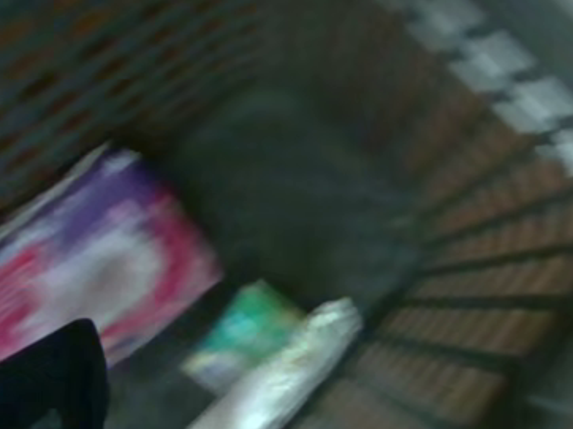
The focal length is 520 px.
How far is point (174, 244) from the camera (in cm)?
35.0
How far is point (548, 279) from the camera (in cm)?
25.7
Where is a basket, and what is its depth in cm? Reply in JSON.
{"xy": [406, 136], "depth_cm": 39.1}
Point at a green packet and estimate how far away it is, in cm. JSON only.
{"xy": [260, 320], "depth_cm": 37.9}
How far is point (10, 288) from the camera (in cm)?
29.3
